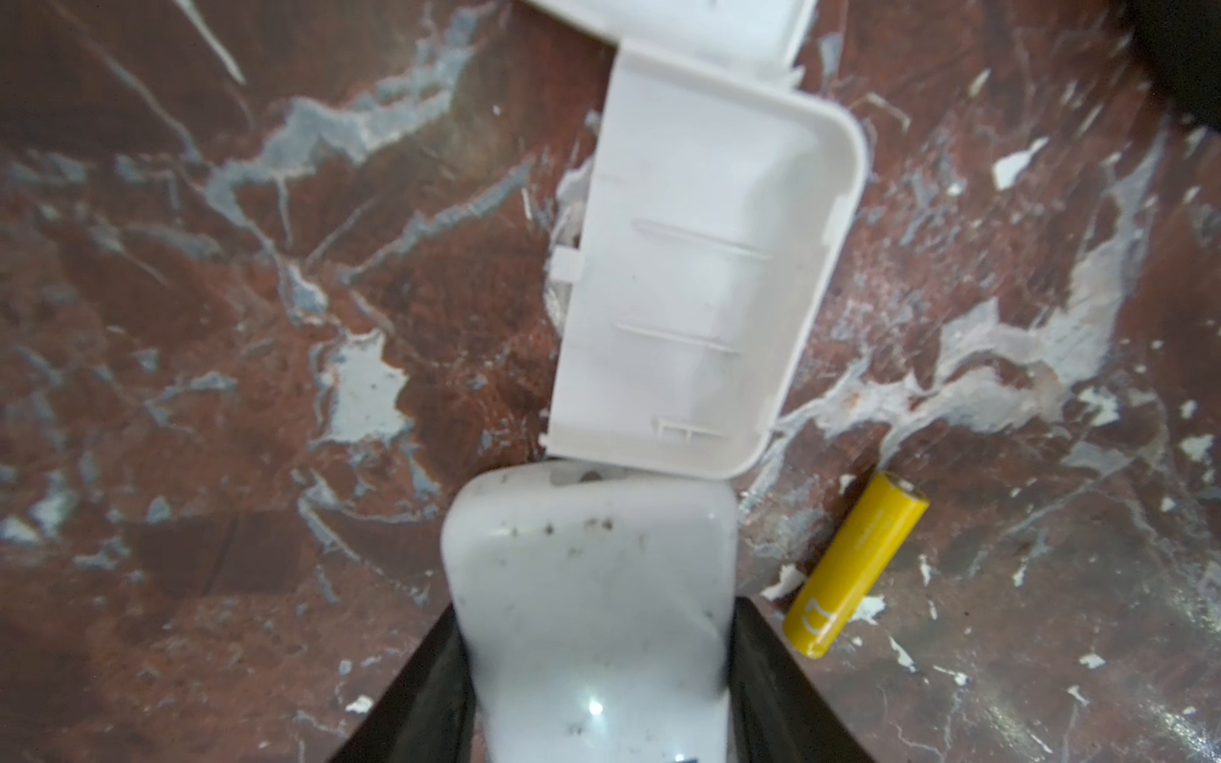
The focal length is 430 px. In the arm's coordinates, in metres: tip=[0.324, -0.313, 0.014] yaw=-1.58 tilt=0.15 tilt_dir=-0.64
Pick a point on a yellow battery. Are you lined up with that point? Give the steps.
Yellow battery: pixel (892, 504)
Where the gripper would land: (605, 627)
Error right in the image: about 0.059 m
Error up in the image: about 0.028 m
Image right, in the arm's axes = (cos(yaw), sin(yaw)) = (cos(-1.58), sin(-1.58)) = (-0.009, -1.000)
Image up, in the arm's axes = (-sin(yaw), cos(yaw)) = (1.000, -0.009)
Move = error right * image right + error up * image up = 0.059 * (-0.009, -1.000) + 0.028 * (1.000, -0.009) = (0.027, -0.059) m
New position = tip + move = (0.324, -0.313) + (0.027, -0.059) = (0.351, -0.372) m
Length of the move = sqrt(0.027^2 + (-0.059)^2) = 0.065 m
Lined up (within 0.02 m)? 0.065 >= 0.02, so no
